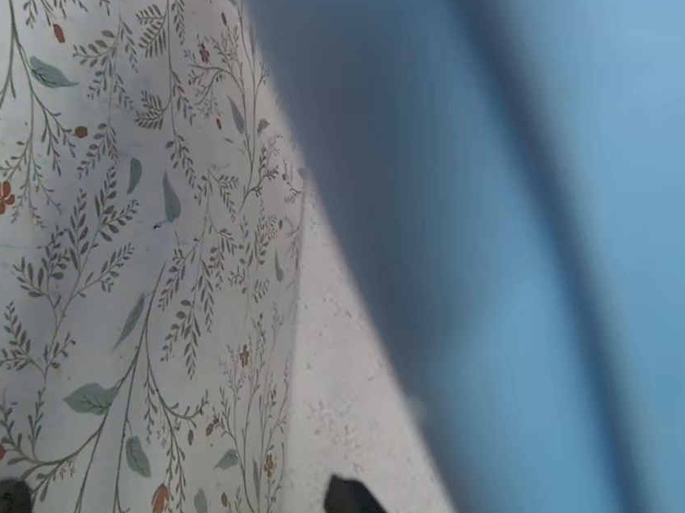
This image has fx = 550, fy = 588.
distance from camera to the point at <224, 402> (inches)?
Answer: About 15.8 in.
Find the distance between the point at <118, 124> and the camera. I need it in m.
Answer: About 0.298 m.
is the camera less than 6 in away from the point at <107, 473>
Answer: No.
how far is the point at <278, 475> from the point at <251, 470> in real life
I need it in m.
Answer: About 0.051 m.
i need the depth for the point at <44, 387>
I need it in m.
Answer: About 0.245 m.
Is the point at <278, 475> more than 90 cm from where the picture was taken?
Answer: No.
